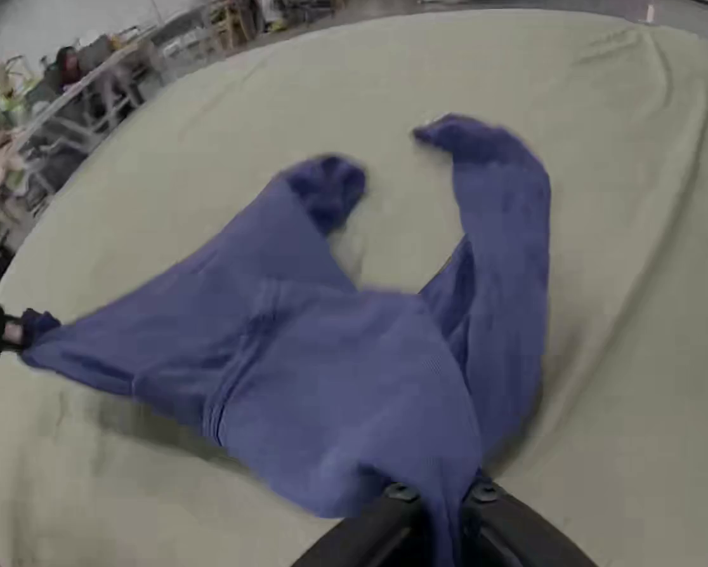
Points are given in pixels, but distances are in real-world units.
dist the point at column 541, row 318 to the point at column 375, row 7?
467 cm.
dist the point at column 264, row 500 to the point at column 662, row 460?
25 cm.
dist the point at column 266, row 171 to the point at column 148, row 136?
61 cm.
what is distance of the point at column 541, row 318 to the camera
20 cm.
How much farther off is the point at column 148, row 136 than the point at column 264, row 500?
60 cm.
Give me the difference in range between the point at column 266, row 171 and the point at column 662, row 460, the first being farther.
31 cm.
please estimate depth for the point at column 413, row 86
49 cm.
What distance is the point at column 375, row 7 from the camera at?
352 cm.
